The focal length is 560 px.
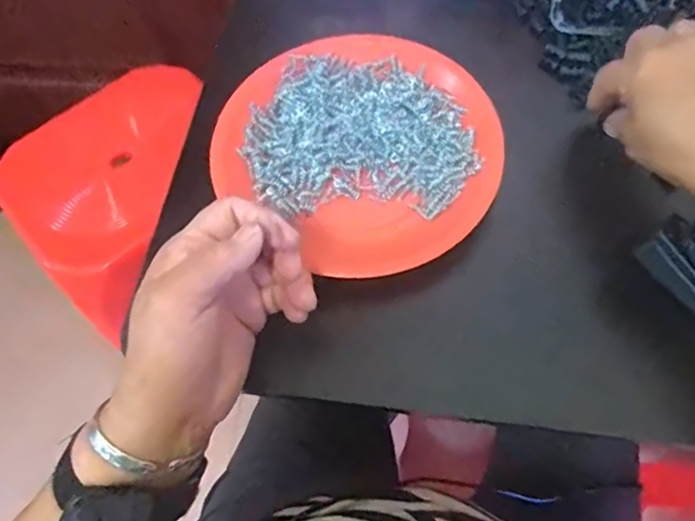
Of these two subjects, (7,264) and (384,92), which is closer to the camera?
(384,92)

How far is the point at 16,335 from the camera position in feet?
4.30

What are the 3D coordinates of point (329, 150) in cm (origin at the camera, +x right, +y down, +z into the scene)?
(-1.3, -7.8, 39.9)

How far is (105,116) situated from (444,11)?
49.3 centimetres

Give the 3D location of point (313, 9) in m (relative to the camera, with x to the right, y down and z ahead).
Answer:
(-0.028, -0.214, 0.481)

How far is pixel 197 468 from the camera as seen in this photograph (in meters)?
0.30

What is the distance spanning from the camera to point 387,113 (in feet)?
1.33

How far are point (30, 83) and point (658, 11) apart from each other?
1225 millimetres

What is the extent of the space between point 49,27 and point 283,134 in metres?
0.99

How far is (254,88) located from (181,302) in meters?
0.21

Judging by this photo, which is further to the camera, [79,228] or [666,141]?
[79,228]

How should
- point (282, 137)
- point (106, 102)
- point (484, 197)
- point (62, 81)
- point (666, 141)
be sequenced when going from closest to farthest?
point (666, 141) < point (484, 197) < point (282, 137) < point (106, 102) < point (62, 81)

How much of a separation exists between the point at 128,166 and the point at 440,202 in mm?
548

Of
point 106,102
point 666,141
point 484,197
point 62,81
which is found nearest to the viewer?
point 666,141

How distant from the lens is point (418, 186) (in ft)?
1.28

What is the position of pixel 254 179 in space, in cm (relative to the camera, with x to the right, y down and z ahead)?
(-6.5, -5.6, 39.6)

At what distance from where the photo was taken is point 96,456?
27.3 cm

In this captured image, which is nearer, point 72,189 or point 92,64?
point 72,189

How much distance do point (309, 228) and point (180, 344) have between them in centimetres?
14.5

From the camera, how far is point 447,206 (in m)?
0.38

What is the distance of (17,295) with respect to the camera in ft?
4.25

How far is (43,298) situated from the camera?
1.32m

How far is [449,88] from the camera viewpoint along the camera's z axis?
402 millimetres
